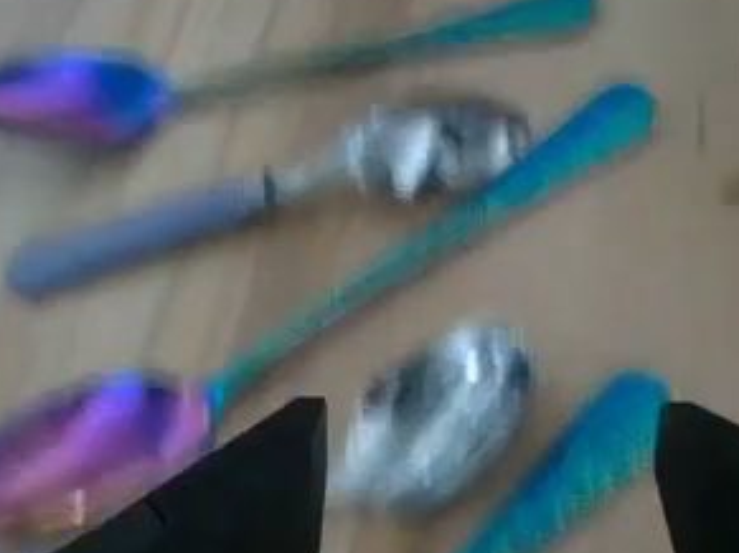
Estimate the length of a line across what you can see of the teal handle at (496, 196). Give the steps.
Real span ≈ 13.8 cm
Edge pixels: (212, 380), (651, 97)
Apparent span = √((651 − 212)² + (380 − 97)²) = 522 px
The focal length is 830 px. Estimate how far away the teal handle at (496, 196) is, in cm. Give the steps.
Depth = focal length × real span / apparent span = 830 × 13.8 / 522 = 21.9 cm
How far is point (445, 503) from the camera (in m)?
0.18
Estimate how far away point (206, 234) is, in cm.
23.9
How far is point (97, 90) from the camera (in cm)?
26.1
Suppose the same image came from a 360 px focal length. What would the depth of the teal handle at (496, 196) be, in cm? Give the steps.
Depth = focal length × real span / apparent span = 360 × 13.8 / 522 = 9.5 cm
